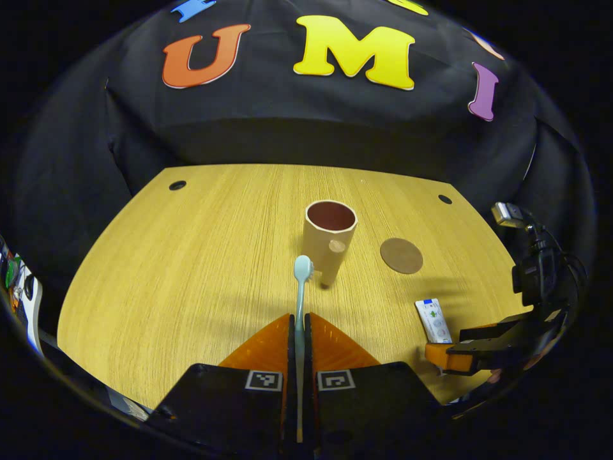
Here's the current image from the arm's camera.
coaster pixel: x=401, y=255
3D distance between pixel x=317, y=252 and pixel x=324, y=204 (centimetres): 8
